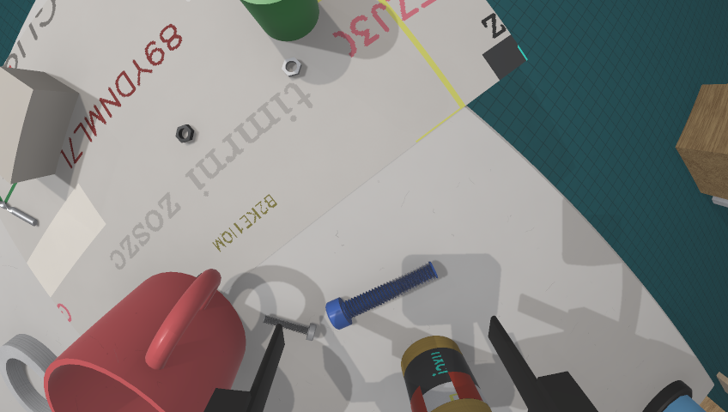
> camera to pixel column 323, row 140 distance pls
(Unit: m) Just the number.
0.199
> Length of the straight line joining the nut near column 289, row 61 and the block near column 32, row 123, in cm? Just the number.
16.7
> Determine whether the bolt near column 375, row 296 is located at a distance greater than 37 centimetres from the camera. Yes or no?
no
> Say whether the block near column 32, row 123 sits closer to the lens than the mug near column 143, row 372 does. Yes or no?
no
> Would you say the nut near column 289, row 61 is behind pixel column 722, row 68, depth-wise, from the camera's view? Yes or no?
no
